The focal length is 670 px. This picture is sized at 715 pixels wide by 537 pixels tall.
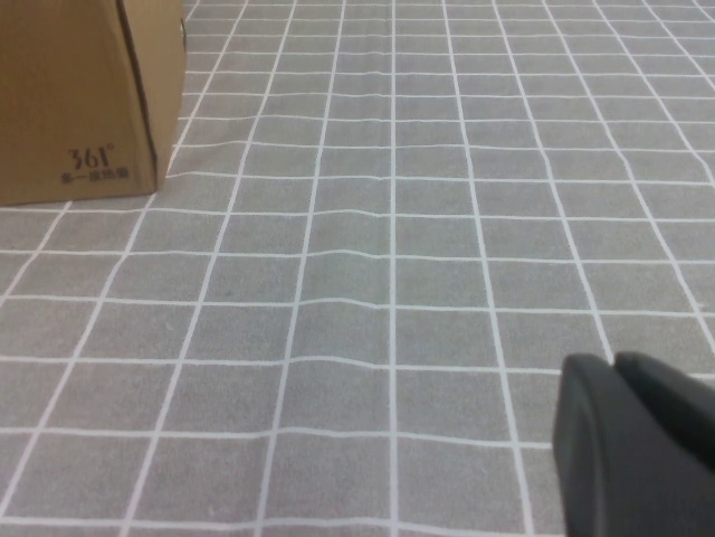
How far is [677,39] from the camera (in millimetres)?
583

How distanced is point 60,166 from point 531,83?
345 millimetres

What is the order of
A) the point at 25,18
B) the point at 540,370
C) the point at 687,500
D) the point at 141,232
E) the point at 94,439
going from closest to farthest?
the point at 687,500
the point at 94,439
the point at 540,370
the point at 25,18
the point at 141,232

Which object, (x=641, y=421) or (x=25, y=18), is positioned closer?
(x=641, y=421)

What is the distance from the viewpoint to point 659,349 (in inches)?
12.33

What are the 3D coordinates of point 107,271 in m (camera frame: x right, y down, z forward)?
(-0.127, -0.003, 0.359)

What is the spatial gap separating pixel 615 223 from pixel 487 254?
0.081m

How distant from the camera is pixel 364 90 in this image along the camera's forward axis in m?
0.521

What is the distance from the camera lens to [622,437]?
8.0cm

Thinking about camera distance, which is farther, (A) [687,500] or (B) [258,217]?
(B) [258,217]

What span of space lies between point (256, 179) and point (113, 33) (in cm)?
12.0

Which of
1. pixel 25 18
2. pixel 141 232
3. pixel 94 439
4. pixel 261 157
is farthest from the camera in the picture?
pixel 261 157

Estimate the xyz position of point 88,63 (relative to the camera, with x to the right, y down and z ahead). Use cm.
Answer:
(-13.4, -11.1, 35.2)

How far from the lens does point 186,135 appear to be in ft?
1.539

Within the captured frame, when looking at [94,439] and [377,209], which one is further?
[377,209]

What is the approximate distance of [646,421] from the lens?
0.085m

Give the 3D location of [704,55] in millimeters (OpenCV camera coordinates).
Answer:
(295, -183, 560)

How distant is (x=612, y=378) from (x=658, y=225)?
1.048 feet

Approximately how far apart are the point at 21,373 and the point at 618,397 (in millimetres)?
283

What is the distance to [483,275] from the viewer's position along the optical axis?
35.4 centimetres

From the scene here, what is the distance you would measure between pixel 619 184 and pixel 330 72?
247mm

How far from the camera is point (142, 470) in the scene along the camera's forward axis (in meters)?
0.267

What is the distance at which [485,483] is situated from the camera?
0.259 m
